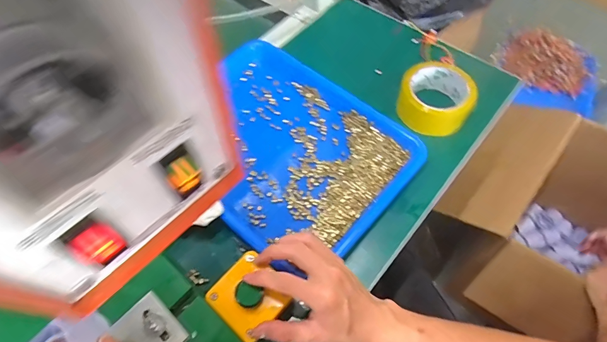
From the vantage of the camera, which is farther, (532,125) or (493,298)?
(532,125)

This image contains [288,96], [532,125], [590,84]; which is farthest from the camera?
[590,84]

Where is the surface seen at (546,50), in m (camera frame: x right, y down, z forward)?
(0.690, -0.341, 1.019)

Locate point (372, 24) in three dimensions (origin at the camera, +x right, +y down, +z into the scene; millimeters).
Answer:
(118, -250, 612)

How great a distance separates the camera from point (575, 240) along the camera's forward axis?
1087mm

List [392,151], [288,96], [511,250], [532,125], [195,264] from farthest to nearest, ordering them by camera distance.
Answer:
[532,125]
[511,250]
[288,96]
[392,151]
[195,264]

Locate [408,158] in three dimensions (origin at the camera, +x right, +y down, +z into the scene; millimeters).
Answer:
(142, -17, 485)

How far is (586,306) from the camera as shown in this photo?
658 mm

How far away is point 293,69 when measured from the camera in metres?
0.57

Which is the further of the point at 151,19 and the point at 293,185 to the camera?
the point at 293,185

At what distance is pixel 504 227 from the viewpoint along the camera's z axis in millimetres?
1092

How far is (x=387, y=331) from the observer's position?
35.9cm

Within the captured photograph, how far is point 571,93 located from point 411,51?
686mm

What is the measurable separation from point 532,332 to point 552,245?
44.8 cm

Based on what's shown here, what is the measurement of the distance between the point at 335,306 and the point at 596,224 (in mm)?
1011

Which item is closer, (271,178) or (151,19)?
(151,19)

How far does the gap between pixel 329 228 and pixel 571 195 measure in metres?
0.87

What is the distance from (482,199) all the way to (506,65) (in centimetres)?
39.4

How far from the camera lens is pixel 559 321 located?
0.69m

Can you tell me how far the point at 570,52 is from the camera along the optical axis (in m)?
1.01

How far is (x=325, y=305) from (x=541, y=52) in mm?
1062

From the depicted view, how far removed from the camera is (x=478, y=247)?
97.6cm

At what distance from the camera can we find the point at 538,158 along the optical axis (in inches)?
37.23
